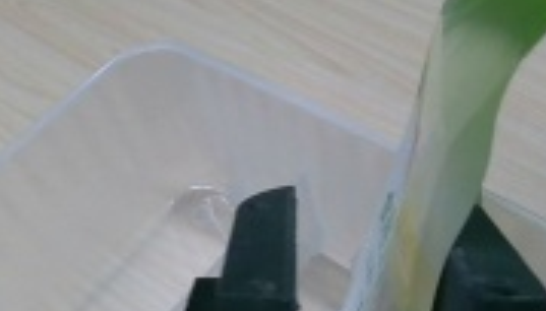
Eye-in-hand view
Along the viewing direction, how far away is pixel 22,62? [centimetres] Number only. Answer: 44.2
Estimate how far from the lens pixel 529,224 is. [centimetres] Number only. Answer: 21.4
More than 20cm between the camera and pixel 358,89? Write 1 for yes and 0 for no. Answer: 1
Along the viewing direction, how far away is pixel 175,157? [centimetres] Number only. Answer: 33.0
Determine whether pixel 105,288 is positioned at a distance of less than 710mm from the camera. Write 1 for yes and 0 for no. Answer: 1
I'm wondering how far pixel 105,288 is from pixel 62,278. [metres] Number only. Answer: 0.022
